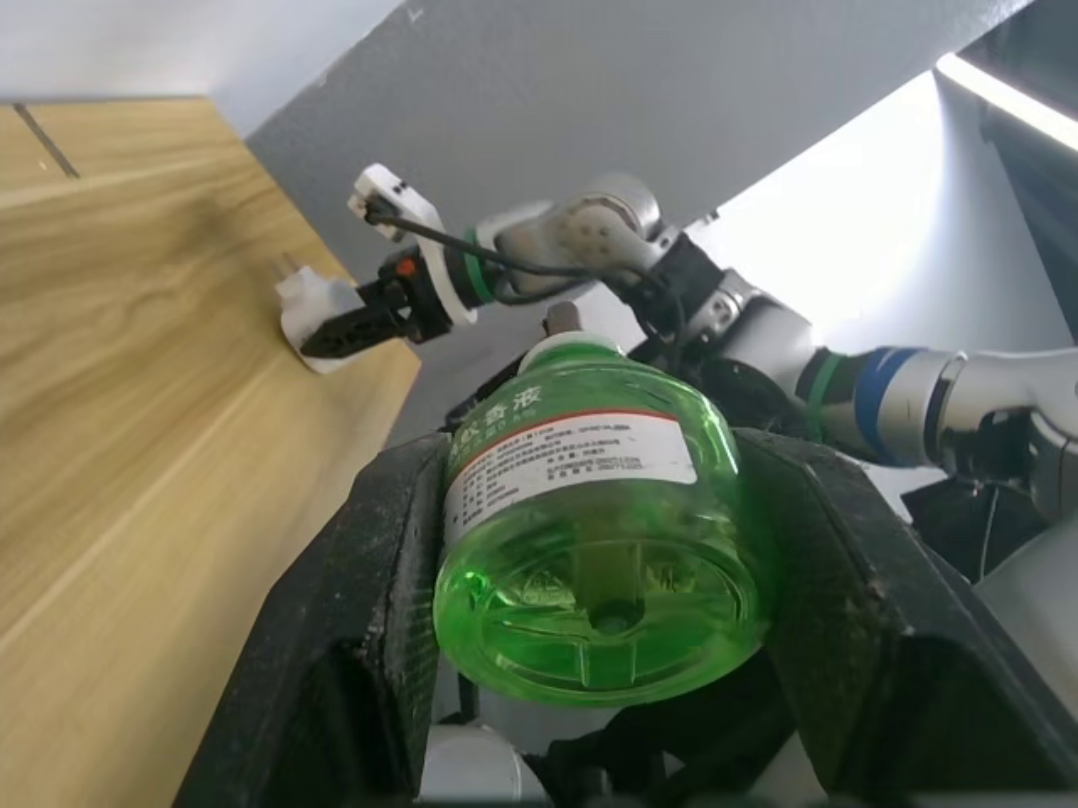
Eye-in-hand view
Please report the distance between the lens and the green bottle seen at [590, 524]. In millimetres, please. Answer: 68 mm
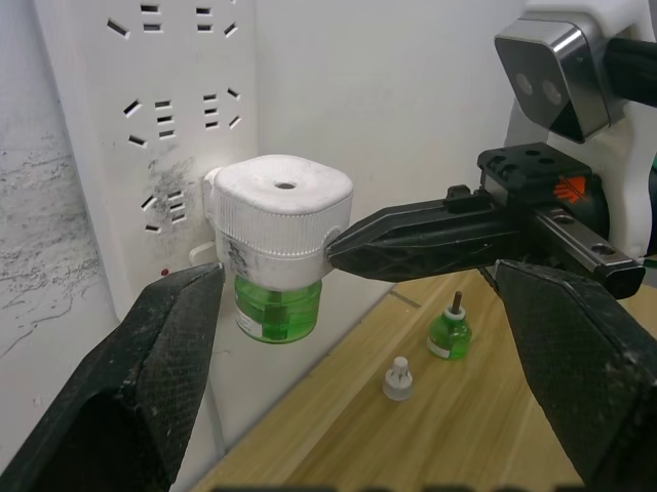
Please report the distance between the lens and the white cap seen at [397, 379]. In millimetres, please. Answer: 374 mm
